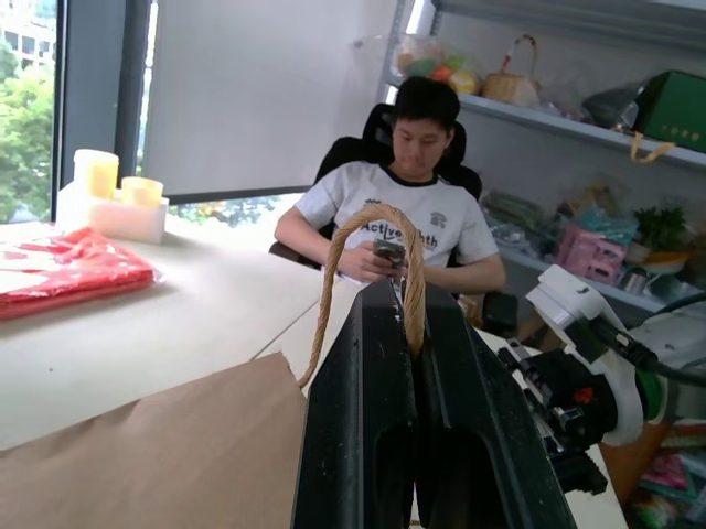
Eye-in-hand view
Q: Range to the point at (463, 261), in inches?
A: 47.1 inches.
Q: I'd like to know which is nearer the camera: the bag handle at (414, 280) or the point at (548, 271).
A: The bag handle at (414, 280).
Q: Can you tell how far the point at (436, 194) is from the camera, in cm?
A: 117.5 centimeters.
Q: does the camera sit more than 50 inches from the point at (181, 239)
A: No.
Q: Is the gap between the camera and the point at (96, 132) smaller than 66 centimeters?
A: No.
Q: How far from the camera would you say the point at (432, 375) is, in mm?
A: 63 millimeters.
